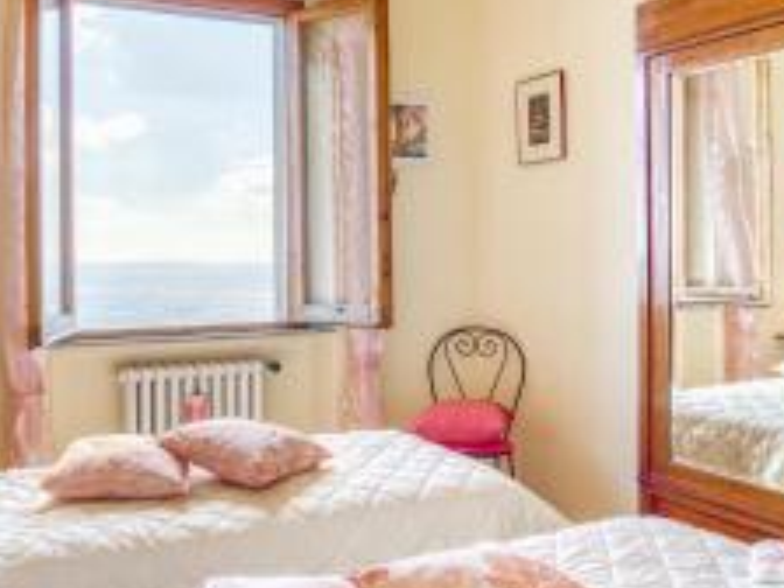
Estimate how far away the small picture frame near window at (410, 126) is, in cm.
402.0
